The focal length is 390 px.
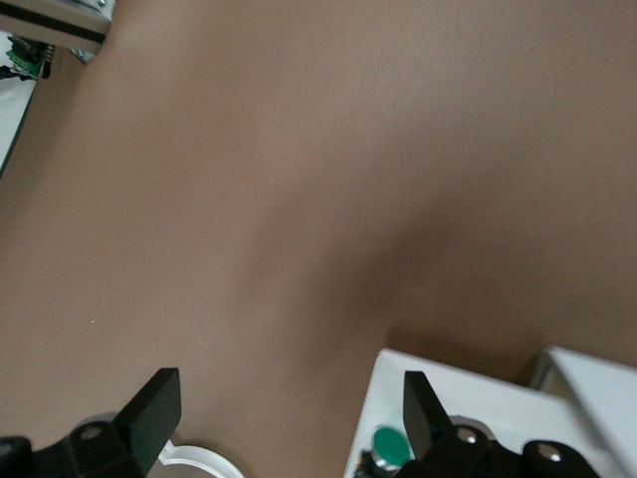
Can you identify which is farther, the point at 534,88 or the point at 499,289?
the point at 499,289

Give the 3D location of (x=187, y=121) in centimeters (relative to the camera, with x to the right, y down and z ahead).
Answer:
(-14.4, -12.8, 41.4)

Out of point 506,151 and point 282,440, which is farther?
point 282,440

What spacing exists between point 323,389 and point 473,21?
41.9cm

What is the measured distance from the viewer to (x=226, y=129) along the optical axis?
1.335ft

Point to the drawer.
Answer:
(468,398)

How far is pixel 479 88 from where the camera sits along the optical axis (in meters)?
0.346

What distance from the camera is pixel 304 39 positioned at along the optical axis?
36.6 centimetres

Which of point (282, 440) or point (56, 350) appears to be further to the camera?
point (56, 350)

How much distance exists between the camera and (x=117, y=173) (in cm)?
45.0

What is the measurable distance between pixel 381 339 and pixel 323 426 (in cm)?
15.0

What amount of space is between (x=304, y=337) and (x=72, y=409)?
40.4 centimetres

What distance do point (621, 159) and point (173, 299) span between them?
0.495 metres

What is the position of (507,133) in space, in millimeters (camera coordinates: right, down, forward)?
(171, -98, 351)

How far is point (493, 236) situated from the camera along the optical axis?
1.242ft

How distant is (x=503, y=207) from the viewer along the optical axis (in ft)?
1.211

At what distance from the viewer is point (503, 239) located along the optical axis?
37.7 cm

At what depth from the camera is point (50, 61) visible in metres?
0.427
